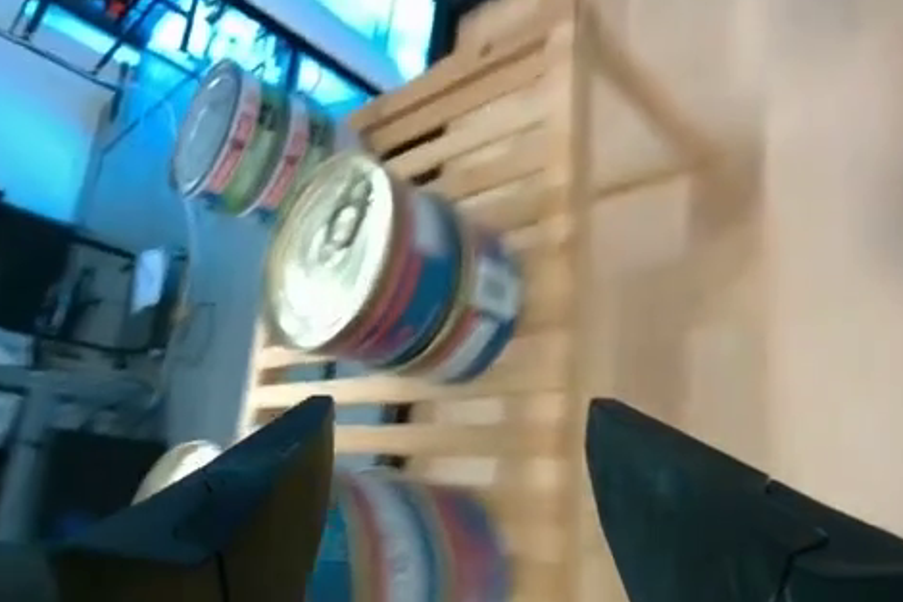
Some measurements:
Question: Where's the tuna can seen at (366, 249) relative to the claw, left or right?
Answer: left

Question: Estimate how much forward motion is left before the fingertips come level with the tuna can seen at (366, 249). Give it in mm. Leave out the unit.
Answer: 131

